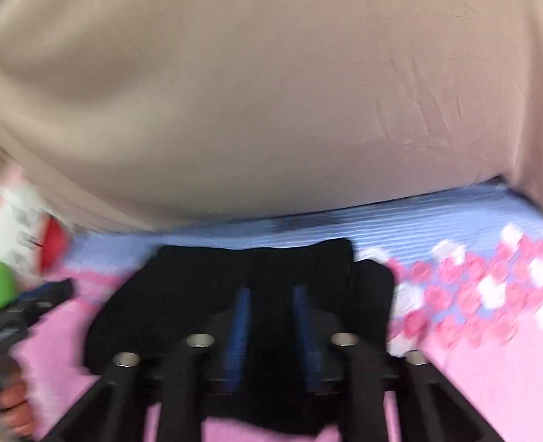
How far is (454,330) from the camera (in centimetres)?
15.9

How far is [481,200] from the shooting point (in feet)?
0.750

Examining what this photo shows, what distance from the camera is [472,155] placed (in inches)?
6.44

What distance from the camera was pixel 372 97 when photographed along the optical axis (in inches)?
5.51

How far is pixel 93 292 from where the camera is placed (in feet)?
1.269

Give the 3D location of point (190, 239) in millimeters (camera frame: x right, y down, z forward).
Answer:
(-137, 30, 397)

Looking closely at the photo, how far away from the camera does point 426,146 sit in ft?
0.541

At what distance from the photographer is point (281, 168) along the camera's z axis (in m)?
0.201

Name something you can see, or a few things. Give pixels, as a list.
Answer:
- pants (231, 291)

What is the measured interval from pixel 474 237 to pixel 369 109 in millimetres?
200

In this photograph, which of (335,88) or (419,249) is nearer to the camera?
(335,88)

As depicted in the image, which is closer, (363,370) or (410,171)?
(363,370)

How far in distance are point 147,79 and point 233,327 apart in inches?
6.96

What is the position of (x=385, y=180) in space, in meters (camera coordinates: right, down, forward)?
(0.104, -0.038, 0.206)

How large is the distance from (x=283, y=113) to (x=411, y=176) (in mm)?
130

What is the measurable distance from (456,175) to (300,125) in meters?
0.164

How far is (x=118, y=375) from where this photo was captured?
54mm

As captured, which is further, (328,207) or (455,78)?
(328,207)
